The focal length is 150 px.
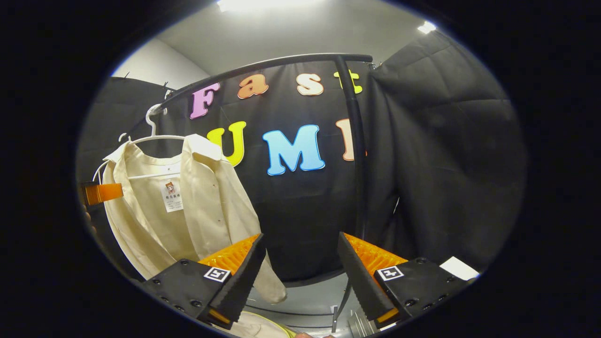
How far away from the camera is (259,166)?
2.739 ft

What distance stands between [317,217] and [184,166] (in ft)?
2.660

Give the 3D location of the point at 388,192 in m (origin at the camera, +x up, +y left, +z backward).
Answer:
(-0.157, -0.601, -0.900)

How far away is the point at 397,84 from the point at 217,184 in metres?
1.078

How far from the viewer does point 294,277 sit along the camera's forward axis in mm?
946

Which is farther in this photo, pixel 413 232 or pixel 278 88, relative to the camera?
pixel 278 88

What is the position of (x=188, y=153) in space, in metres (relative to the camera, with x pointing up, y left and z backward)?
(0.046, 0.235, -0.246)

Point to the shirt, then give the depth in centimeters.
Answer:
[188, 206], 25.3 centimeters

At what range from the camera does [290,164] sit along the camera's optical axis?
0.853 meters

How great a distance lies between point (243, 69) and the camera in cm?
18.1

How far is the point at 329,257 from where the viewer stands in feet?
3.148

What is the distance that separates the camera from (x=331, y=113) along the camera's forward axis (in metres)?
0.859

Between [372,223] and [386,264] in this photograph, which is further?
[372,223]

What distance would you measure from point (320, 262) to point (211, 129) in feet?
4.377

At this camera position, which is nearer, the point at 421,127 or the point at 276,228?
the point at 421,127

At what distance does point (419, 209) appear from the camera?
24.55 inches

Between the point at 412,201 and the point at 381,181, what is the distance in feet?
0.886

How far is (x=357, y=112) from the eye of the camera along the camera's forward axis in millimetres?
161
